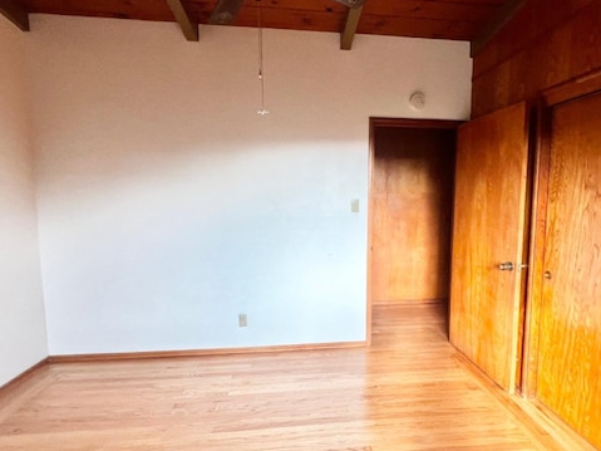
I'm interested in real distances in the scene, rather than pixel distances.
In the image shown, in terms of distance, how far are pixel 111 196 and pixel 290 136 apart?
1.44 meters

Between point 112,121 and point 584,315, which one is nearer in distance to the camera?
point 584,315

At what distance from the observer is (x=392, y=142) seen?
12.9 feet

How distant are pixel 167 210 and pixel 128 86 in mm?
960

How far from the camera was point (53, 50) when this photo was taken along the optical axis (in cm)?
263

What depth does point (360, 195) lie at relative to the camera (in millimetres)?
2775

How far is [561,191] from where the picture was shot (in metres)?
1.81

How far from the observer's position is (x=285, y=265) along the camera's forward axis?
9.25ft

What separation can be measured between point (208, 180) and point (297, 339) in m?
1.50

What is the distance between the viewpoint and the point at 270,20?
8.39 ft

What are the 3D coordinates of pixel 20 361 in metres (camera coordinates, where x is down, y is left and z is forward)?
(0.95, 1.93, 2.59)

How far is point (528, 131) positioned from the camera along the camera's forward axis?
1.94m

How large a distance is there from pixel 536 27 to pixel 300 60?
1628 millimetres

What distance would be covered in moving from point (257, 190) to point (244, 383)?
4.67 ft

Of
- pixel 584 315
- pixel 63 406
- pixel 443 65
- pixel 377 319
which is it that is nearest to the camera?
pixel 584 315

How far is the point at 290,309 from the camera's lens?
2853mm

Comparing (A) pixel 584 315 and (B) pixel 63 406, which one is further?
(B) pixel 63 406

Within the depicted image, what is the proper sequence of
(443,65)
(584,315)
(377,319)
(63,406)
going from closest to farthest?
(584,315) → (63,406) → (443,65) → (377,319)

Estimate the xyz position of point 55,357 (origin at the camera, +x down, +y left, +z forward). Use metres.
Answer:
(1.02, 1.87, 2.84)

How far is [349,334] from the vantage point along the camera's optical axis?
289cm

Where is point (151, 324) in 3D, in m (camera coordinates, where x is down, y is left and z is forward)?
(0.79, 1.17, 2.84)

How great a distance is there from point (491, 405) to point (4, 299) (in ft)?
10.6
